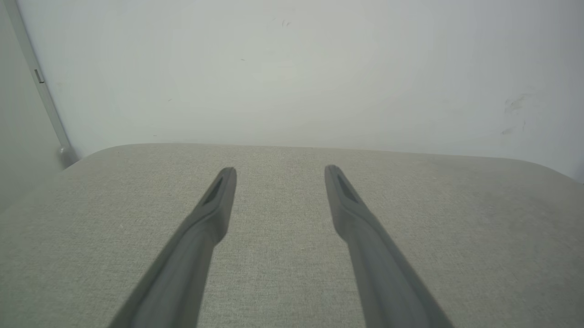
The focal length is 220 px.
### Based on this photo, what's the distance between point [499, 62] and point [298, 17] in cm?
58.4 centimeters.

### Work out how far point [119, 237] is from point [203, 268]. Give it in cm.
24.8 centimeters.

### What's the distance from my viewpoint to point [482, 307] in cm?
20.4 centimeters.

### What's the distance from my viewpoint to point [119, 237] in cm?
24.6 centimeters.

